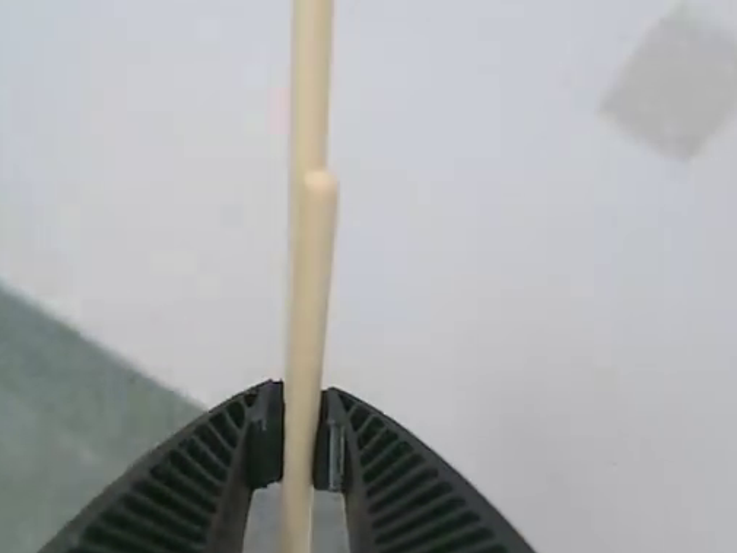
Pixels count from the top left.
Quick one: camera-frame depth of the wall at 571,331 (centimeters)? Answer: 41.4 cm
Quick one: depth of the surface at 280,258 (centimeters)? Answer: 46.1 cm
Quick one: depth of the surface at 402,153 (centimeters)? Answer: 39.9 cm
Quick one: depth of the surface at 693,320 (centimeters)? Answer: 38.6 cm
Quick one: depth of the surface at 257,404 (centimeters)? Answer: 11.6 cm
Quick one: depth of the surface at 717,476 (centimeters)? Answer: 42.7 cm
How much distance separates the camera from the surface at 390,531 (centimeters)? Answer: 9.0 cm
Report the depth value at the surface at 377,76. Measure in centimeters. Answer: 38.2 cm
